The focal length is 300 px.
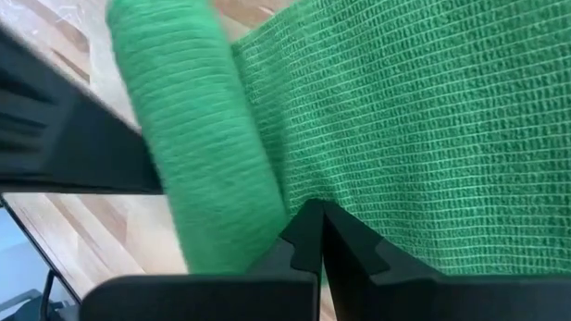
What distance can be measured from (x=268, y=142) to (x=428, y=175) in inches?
2.28

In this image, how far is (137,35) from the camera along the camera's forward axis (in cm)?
10.5

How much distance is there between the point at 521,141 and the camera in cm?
7.3

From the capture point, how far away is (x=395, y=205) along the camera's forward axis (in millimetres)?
93

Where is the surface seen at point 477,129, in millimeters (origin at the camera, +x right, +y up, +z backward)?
(50, 8, -76)

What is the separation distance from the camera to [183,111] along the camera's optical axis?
10.7 centimetres

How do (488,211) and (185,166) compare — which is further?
(185,166)

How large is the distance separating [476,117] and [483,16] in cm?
2.4

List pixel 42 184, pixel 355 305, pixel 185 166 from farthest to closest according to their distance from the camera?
pixel 185 166
pixel 42 184
pixel 355 305

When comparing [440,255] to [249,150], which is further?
[249,150]

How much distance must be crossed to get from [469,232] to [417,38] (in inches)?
2.23

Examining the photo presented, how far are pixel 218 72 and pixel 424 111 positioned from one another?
7.2cm

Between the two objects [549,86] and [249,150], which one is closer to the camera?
[549,86]

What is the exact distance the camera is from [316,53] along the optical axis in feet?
0.306

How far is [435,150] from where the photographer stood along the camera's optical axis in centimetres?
8.1

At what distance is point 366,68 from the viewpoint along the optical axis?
3.41 inches

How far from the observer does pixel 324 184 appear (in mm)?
104

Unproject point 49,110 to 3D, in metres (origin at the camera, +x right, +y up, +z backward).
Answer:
(-0.071, 0.015, -0.092)

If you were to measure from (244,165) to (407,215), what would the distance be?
0.192 ft

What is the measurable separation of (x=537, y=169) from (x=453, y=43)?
0.124 ft

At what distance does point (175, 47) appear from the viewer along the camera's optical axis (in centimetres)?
10.7

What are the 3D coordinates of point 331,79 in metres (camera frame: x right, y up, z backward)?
(0.014, 0.025, -0.093)

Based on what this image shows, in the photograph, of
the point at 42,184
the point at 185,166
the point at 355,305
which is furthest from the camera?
the point at 185,166
